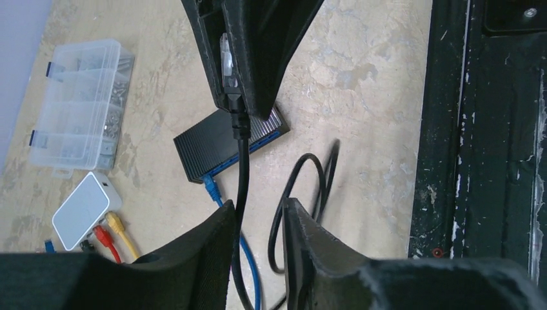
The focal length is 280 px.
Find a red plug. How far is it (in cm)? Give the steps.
Position in the image: (103, 235)
Edge pixels: (95, 226), (119, 255)
Size in pixels = √((119 - 95)² + (255 - 226)²) = 38 px
Actual size ≈ 5.6 cm
Distance from the camera = focal length · actual size / size in pixels = 280 · 5.6 / 38 = 41.3 cm
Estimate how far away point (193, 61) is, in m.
0.41
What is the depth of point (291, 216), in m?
0.12
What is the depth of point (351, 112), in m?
0.32
